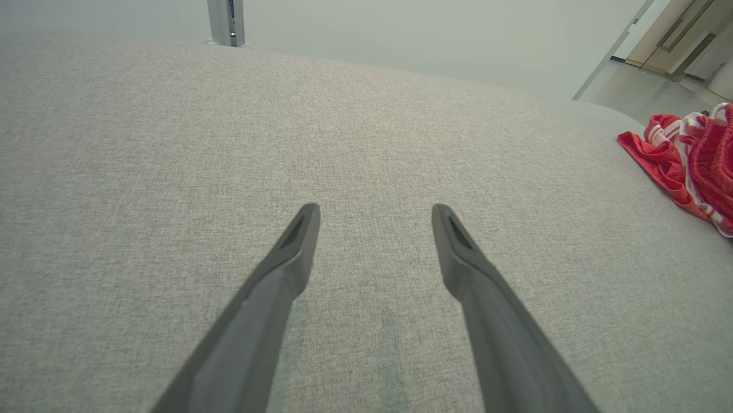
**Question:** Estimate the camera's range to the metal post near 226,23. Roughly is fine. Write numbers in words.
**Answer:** Fifty-four centimetres

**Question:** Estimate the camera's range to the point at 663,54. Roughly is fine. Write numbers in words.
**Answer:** Two hundred fifty-six centimetres

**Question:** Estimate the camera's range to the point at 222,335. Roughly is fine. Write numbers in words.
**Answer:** Six centimetres

